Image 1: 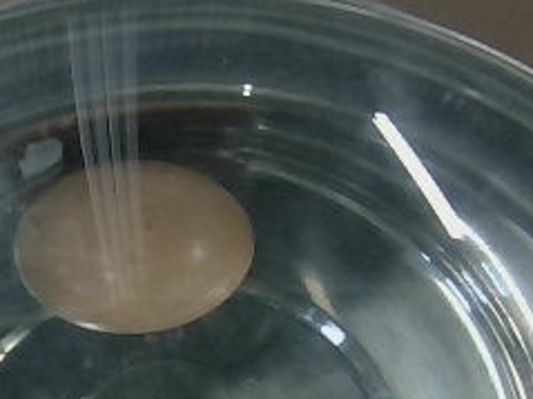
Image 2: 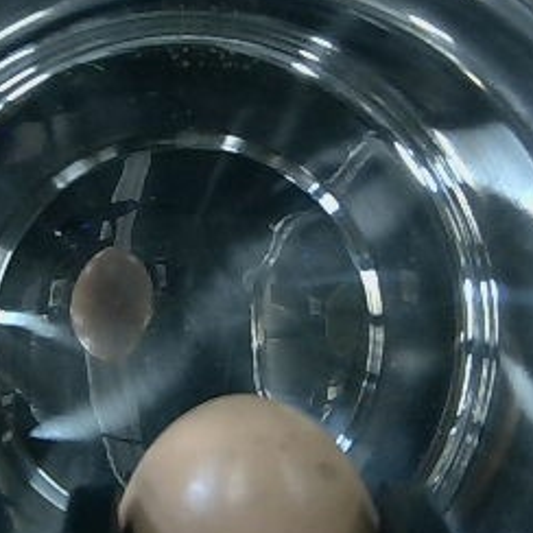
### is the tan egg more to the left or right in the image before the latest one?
left

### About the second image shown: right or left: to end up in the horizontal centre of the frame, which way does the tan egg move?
right

